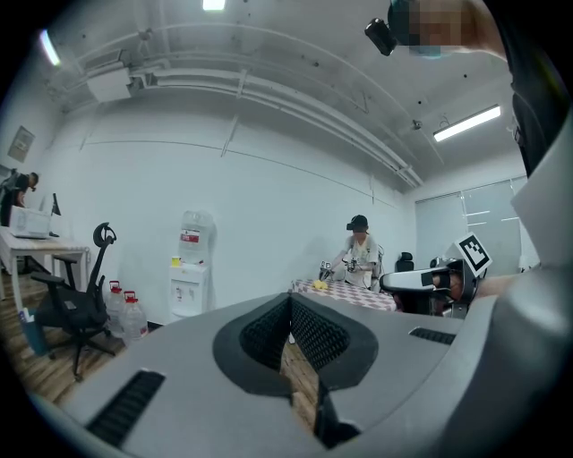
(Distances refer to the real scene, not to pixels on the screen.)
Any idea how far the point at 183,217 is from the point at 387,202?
334.7 cm.
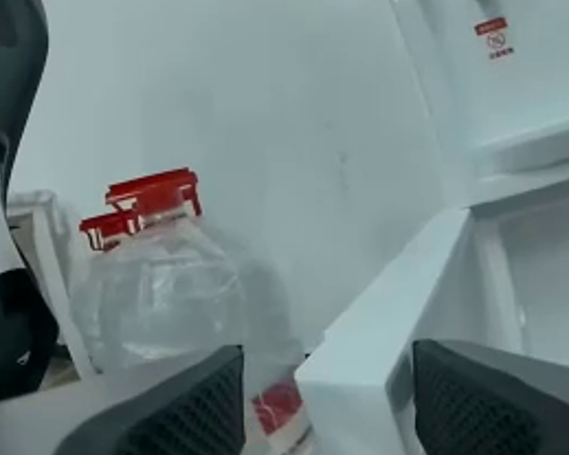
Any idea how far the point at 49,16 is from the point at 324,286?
154.7 cm.
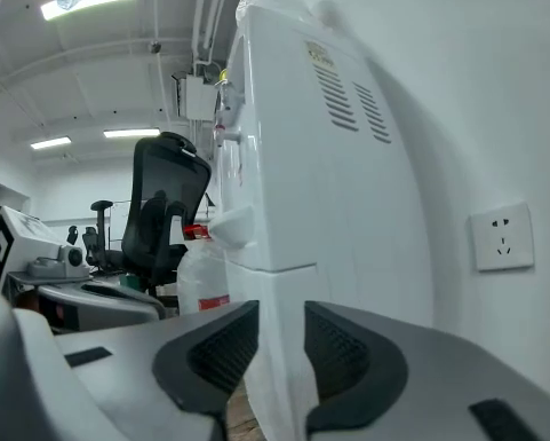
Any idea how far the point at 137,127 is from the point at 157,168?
365.2 cm.
